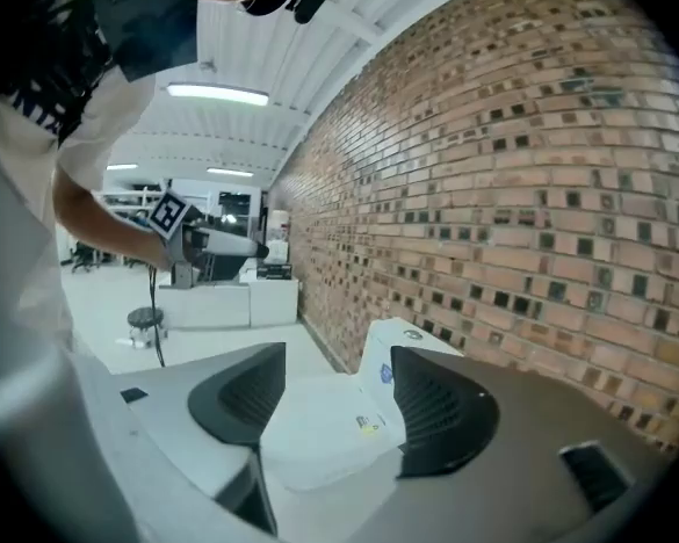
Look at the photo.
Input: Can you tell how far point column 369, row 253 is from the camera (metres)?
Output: 0.959m
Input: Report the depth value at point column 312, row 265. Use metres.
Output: 1.694m
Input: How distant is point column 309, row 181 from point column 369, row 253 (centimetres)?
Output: 137.7cm
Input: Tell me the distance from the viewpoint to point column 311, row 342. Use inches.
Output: 62.9in
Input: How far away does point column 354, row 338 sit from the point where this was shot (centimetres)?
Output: 108.1cm
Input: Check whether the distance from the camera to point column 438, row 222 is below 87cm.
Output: yes
